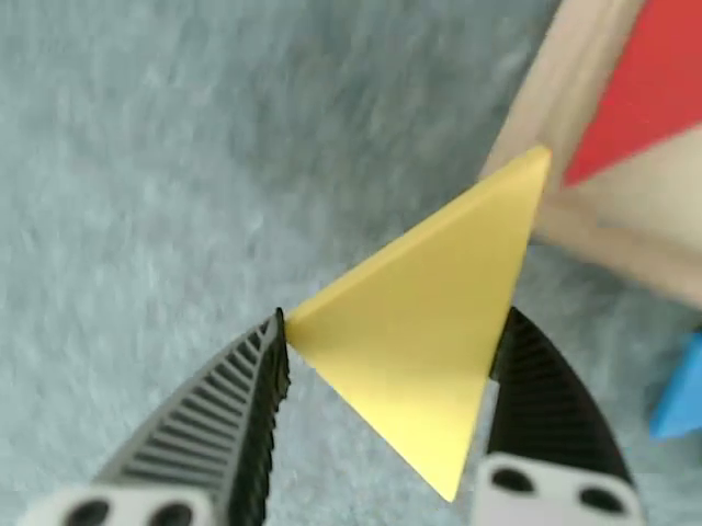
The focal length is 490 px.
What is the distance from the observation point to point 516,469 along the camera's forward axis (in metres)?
0.077

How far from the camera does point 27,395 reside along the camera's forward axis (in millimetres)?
257

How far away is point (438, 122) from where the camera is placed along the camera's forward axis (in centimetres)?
15.0

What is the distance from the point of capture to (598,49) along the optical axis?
129mm

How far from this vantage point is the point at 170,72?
0.177 meters

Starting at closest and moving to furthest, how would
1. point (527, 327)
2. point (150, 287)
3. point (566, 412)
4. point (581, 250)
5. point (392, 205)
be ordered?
point (566, 412) < point (527, 327) < point (581, 250) < point (392, 205) < point (150, 287)

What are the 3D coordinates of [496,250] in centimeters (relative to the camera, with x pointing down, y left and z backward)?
(-0.4, -3.2, -11.0)

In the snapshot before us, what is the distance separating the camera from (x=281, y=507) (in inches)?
8.36

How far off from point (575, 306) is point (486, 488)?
94 millimetres

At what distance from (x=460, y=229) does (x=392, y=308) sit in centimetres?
2.6

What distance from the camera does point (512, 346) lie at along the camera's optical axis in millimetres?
112

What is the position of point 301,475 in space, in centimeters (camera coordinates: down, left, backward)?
(8.5, 2.0, -20.4)

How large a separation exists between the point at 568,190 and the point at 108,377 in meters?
0.209

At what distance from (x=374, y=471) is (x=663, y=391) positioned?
0.339ft

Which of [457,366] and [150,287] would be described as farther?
[150,287]

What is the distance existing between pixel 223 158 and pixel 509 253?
113mm

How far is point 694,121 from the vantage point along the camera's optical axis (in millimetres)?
122

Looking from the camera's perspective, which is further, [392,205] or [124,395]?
[124,395]

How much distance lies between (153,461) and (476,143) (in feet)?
0.391

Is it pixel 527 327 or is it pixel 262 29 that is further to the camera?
pixel 262 29

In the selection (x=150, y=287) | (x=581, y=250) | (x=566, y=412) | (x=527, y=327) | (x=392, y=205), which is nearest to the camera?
(x=566, y=412)

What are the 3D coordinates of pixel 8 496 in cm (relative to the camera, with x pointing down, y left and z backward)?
(13.6, 20.4, -29.3)

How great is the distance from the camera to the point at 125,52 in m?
0.181
